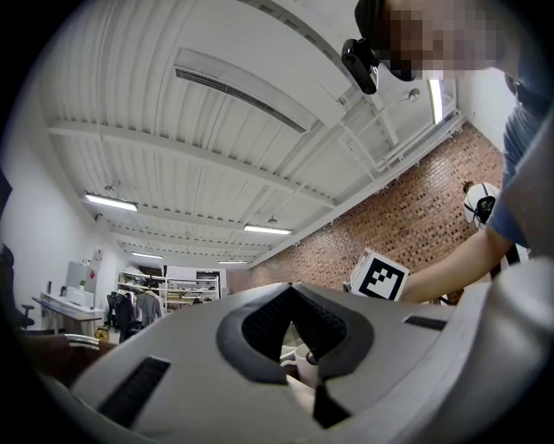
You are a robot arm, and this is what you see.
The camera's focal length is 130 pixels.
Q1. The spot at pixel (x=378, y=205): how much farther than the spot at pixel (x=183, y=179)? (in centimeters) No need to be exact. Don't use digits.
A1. forty-four centimetres

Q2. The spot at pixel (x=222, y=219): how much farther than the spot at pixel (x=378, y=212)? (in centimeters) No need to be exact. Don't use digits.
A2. seventy-one centimetres

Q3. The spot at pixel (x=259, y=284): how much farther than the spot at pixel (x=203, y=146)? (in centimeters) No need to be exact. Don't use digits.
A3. three hundred eighteen centimetres

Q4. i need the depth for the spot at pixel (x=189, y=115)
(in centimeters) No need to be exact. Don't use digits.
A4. one hundred two centimetres

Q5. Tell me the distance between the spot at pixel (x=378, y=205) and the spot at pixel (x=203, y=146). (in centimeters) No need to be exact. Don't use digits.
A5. three hundred five centimetres

